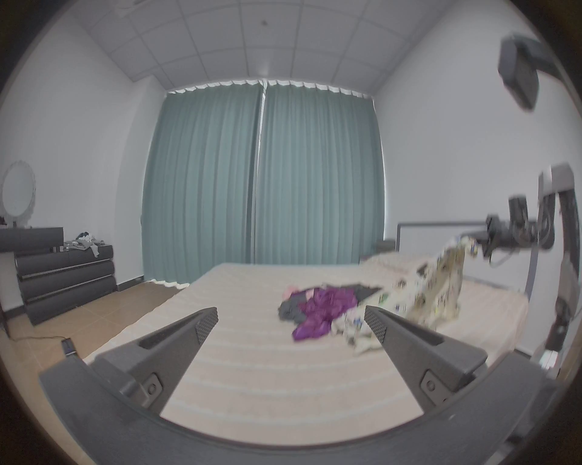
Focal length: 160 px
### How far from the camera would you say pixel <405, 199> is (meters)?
Approx. 1.545 m.

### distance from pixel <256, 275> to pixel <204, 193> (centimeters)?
Approx. 123.6 cm.

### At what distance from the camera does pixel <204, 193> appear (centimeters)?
Approx. 170.8 cm.

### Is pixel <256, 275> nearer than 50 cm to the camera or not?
No.

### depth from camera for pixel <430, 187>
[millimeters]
Approx. 1182 mm.

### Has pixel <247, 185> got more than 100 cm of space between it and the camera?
Yes.

